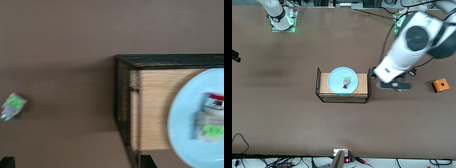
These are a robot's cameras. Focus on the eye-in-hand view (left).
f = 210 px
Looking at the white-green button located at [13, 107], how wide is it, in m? The breadth of the white-green button located at [13, 107] is about 0.041 m.
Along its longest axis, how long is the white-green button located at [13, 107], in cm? Taking its longest dimension, the white-green button located at [13, 107] measures about 7.1 cm.
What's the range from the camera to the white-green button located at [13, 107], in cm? The range from the camera to the white-green button located at [13, 107] is 49.0 cm.
